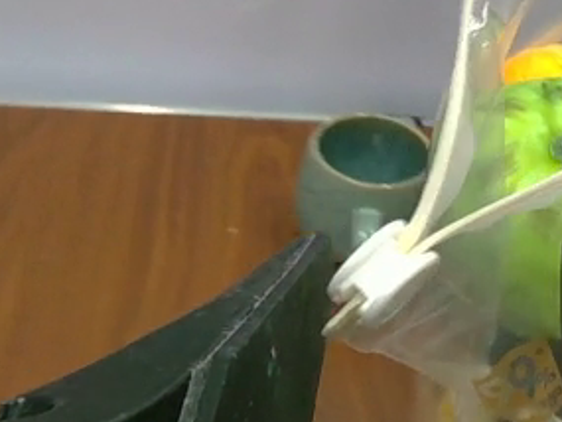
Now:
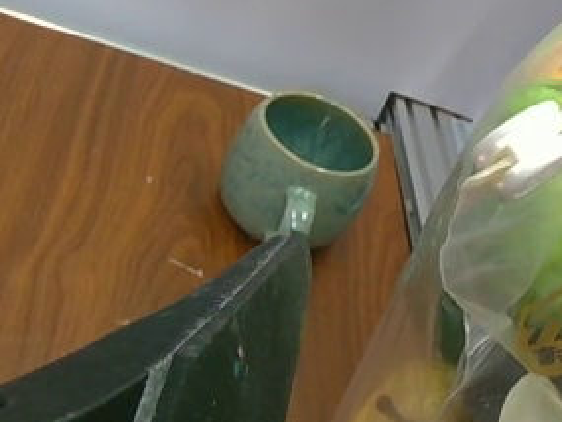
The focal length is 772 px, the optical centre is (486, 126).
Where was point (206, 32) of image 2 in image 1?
[263, 76]
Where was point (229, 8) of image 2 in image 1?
[277, 48]
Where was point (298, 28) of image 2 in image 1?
[346, 49]
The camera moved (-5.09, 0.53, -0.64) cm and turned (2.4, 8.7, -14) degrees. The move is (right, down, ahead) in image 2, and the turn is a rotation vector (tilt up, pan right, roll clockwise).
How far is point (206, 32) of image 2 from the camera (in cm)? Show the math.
Match in image 1: (263, 76)
Lens distortion: small
Without the rotation = (263, 76) rotated by (-2.4, -8.7, 14) degrees = (148, 36)
Shift in x = 148 − 206 = -58 px
Pixels from centre = 148 − 486 = -338 px
Depth = (focal length × move right − pixels from centre × move ahead) / shift = (772 × (-5.09) − (-338) × (-0.64)) / (-58) = (-3929.48 − 216.32) / (-58) = -4145.8 / (-58) = 71.5 cm
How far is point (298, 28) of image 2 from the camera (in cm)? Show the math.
Match in image 1: (346, 49)
Lens distortion: small
Without the rotation = (346, 49) rotated by (-2.4, -8.7, 14) degrees = (243, 32)
Shift in x = 243 − 298 = -55 px
Pixels from centre = 243 − 486 = -243 px
Depth = (focal length × move right − pixels from centre × move ahead) / shift = (772 × (-5.09) − (-243) × (-0.64)) / (-55) = (-3929.48 − 155.52) / (-55) = -4085 / (-55) = 74.3 cm
